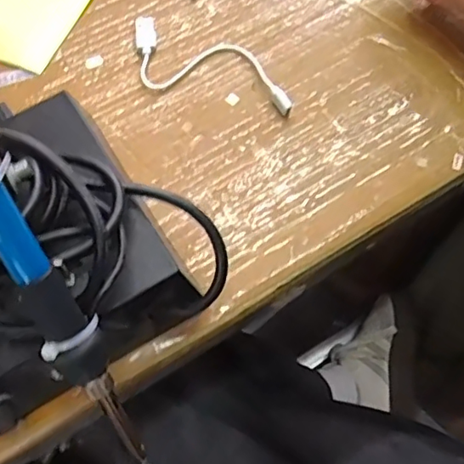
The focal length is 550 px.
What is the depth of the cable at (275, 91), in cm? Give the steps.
Edge pixels: (136, 50), (291, 101)
Physical span: about 10.7 cm
Span in pixels = sqrt((291 - 136)^2 + (101 - 50)^2) = 163 px
Depth = focal length * physical span / span in pixels = 550 * 10.7 / 163 = 36.1 cm
